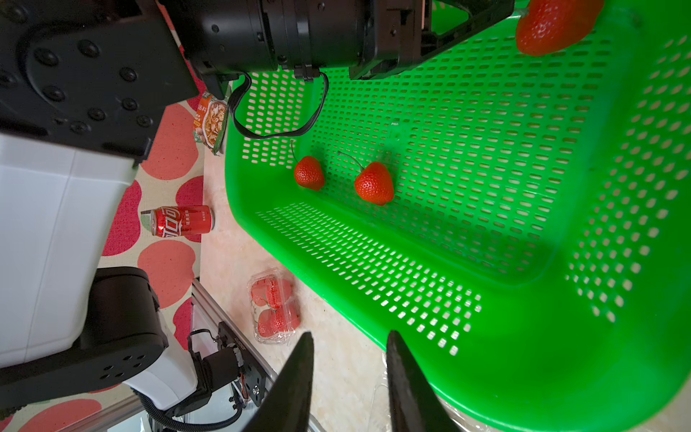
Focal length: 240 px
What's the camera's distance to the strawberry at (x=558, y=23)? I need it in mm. 151
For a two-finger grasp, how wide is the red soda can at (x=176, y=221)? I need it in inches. 2.5
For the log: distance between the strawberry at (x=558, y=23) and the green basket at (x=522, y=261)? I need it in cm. 15.1
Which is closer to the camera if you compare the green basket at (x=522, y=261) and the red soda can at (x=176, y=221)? green basket
